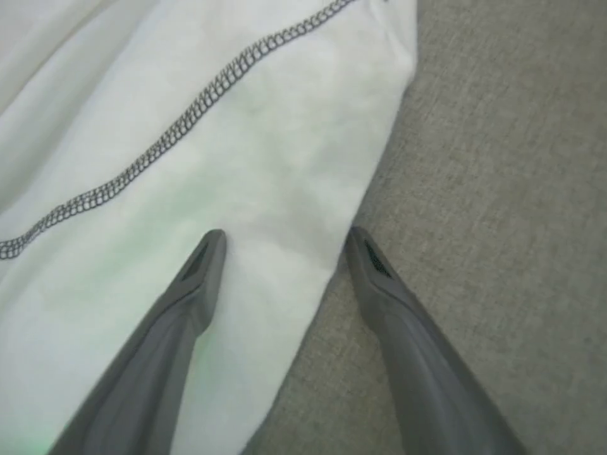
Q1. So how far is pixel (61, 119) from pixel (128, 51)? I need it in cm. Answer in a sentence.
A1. A straight line from pixel (61, 119) to pixel (128, 51) would be 4.6 cm long.

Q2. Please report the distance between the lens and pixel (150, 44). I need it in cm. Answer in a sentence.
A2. The camera's distance to pixel (150, 44) comes out to 13.2 cm.

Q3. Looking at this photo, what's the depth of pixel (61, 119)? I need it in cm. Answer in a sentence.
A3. By my estimate, pixel (61, 119) is 13.6 cm from the camera.

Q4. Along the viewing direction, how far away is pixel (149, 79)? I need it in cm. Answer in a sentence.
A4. The estimated depth of pixel (149, 79) from the camera is 12.7 cm.

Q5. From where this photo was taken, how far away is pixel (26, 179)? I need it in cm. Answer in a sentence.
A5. Along the camera's viewing axis, pixel (26, 179) is 13.4 cm out.

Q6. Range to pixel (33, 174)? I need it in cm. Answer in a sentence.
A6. In camera coordinates, pixel (33, 174) has a depth of 13.5 cm.

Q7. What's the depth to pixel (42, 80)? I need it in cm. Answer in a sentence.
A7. From the lens, pixel (42, 80) is about 13.1 cm away.

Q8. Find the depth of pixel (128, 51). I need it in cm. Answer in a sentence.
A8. Seen from the camera, pixel (128, 51) lies at a depth of 13.4 cm.

